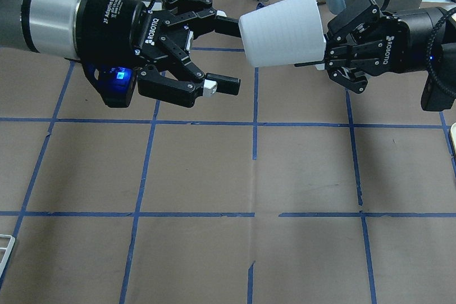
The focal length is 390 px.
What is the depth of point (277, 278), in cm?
78.6
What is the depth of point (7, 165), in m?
0.88
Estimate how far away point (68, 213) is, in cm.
83.3
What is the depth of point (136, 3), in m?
0.41
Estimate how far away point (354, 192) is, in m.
0.89
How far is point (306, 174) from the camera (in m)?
0.91
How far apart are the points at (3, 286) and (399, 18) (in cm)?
83.9
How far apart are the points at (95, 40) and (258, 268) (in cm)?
54.2
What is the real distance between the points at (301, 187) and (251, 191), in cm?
11.4
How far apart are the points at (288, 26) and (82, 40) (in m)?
0.21
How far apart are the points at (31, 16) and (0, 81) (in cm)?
77.3
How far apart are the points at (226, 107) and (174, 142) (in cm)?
15.7
